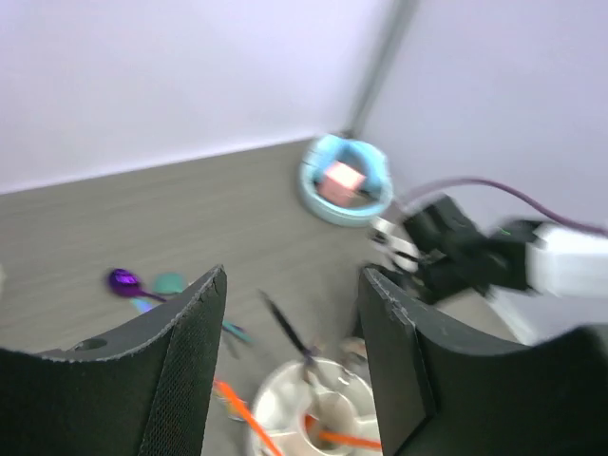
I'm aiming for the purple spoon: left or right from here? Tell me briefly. Left, judging by the image.
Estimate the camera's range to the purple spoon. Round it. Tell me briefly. 52 cm, roughly.
